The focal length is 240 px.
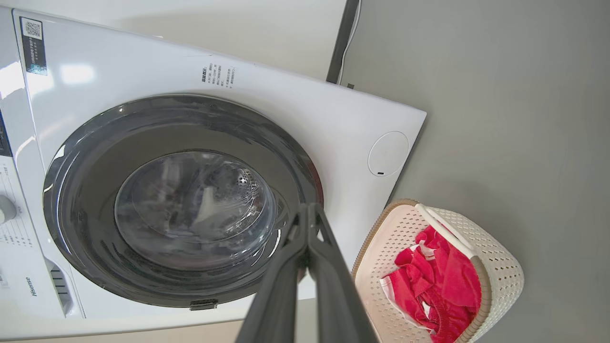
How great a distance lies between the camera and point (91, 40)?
0.928ft

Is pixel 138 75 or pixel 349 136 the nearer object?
pixel 138 75

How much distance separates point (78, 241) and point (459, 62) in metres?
0.719

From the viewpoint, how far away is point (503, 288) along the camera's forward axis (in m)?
0.283

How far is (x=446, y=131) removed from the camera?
0.458m

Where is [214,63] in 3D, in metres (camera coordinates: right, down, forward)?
(-0.132, -0.185, 0.341)

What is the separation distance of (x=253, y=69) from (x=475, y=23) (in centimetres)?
38.9

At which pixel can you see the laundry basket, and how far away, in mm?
[497,267], 291 mm

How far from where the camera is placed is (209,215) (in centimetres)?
49.0

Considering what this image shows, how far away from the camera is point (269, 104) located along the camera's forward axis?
385 mm

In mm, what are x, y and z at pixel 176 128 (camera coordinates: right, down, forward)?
(-185, -90, 339)

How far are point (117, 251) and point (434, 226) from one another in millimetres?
533

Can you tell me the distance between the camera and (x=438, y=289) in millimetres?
440

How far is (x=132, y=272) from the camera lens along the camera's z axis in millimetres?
453

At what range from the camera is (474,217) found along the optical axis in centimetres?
40.6

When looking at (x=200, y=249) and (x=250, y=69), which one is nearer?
(x=250, y=69)

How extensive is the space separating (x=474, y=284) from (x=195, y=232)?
51.3cm
